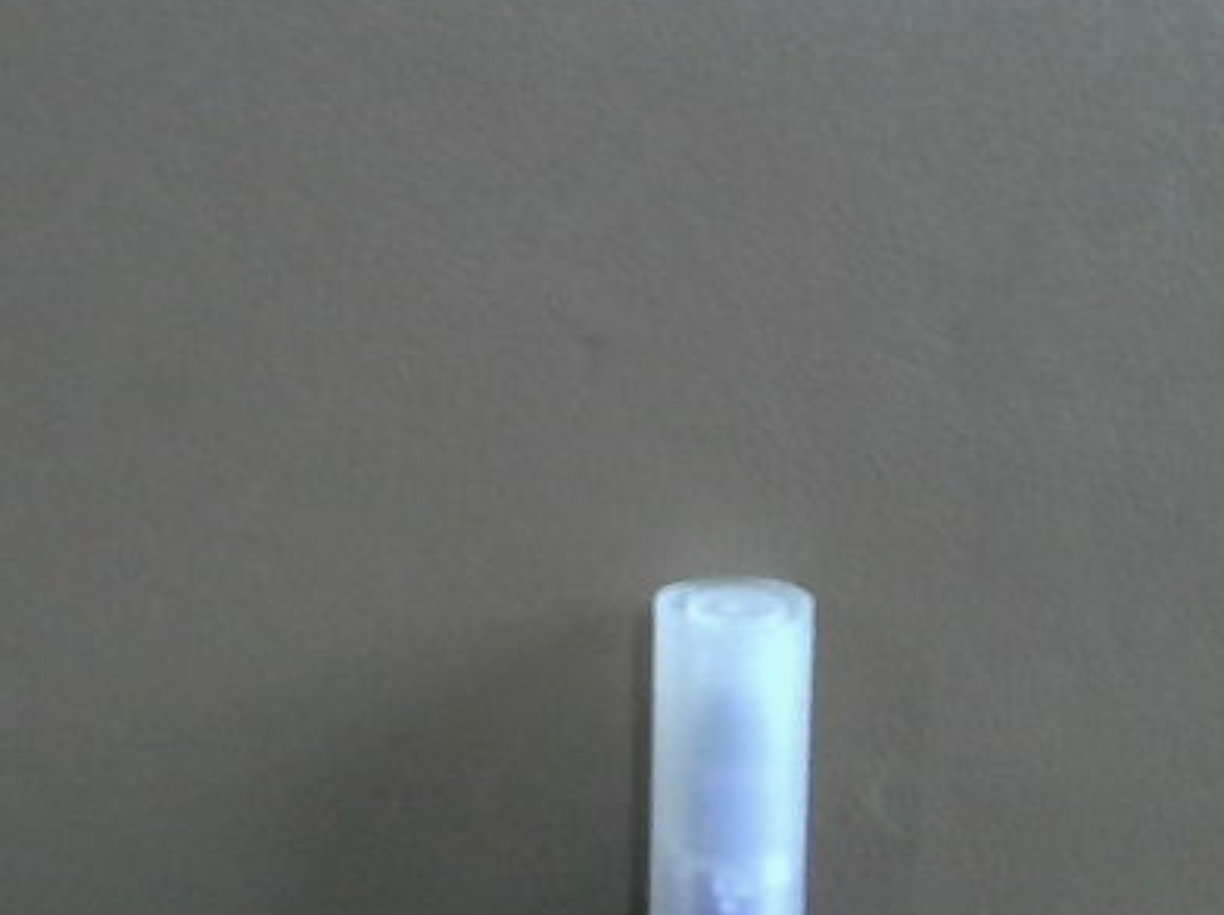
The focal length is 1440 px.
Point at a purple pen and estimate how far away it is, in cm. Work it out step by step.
Location: (733, 639)
Edge pixels: (653, 826), (806, 829)
Size in pixels = √((806 − 653)² + (829 − 826)²) = 153 px
Physical size ≈ 1.5 cm
Distance = focal length × physical size ÷ size in pixels = 1440 × 1.5 ÷ 153 = 14.1 cm
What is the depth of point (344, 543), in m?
0.146
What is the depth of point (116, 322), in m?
0.142
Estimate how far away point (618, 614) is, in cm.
14.8
